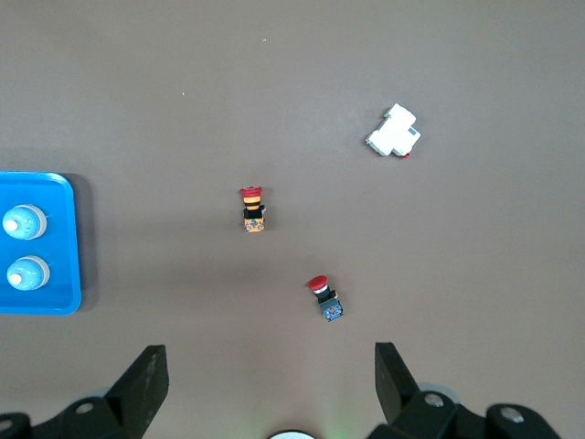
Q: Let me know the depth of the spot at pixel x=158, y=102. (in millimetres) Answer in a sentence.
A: The spot at pixel x=158, y=102 sits about 616 mm away.
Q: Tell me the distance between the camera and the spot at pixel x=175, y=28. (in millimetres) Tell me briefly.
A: 596 mm, roughly.
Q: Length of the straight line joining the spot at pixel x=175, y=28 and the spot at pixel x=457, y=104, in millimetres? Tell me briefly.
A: roughly 501 mm
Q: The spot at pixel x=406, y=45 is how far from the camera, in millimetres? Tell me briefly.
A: Maybe 595 mm.
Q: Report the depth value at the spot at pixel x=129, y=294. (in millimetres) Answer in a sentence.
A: It's about 674 mm away.
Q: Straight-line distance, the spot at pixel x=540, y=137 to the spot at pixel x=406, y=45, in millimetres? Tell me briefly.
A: Best guess: 286 mm.
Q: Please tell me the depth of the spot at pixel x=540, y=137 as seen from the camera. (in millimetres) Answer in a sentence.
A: The depth is 614 mm.
